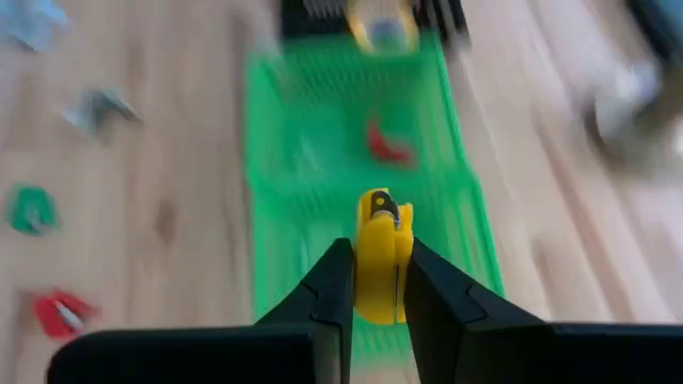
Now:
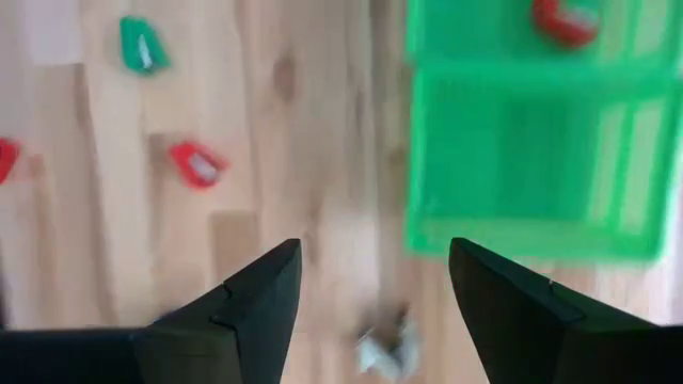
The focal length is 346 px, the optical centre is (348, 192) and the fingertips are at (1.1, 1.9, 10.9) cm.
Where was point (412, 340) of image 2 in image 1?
out of view
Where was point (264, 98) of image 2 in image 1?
[145, 244]
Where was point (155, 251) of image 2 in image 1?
out of view
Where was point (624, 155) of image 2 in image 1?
[463, 247]
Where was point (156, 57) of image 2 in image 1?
[45, 219]
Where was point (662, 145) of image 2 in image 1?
[478, 231]
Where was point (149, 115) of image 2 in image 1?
[29, 272]
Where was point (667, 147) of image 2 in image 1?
[482, 232]
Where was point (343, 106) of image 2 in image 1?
[217, 242]
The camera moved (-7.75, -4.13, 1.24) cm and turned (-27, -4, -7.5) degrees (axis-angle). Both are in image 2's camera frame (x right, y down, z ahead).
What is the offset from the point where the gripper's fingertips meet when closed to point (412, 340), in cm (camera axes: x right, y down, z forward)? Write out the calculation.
In image 1: out of view, so can't triangulate
Depth ≈ 27.6 cm
Right of the camera = (x - centre x) * depth / focal length = (412 - 348) * 27.6 / 346 = 5.1 cm
Down from the camera = (y - centre y) * depth / focal length = (340 - 192) * 27.6 / 346 = 11.8 cm
From the fingertips = (right, down, depth) - fingertips = (5.1, 11.8, 27.6) - (1.1, 1.9, 10.9) = (4.0, 9.9, 16.7) cm
Would the fingertips close on that exact spot? no
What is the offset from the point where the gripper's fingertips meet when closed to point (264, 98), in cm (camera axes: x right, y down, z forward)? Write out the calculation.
In image 1: (145, 244)
Lens distortion: small
With the camera's turn undone = (145, 244) rotated by (27, 4, 7.5) degrees = (171, 51)
Shift in x = 171 - 264 = -93 px
Pixels from centre = 171 - 348 = -177 px
Depth = (focal length * move right - pixels from centre * move ahead) / shift = (346 * (-7.75) - (-177) * 1.24) / (-93) = (-2681.5 - (-219.48)) / (-93) = -2462.02 / (-93) = 26.5 cm
Right of the camera = (x - centre x) * depth / focal length = (264 - 348) * 26.5 / 346 = -6.4 cm
Down from the camera = (y - centre y) * depth / focal length = (98 - 192) * 26.5 / 346 = -7.2 cm
From the fingertips = (right, down, depth) - fingertips = (-6.4, -7.2, 26.5) - (1.1, 1.9, 10.9) = (-7.5, -9.1, 15.6) cm
Would the fingertips close on that exact spot? no
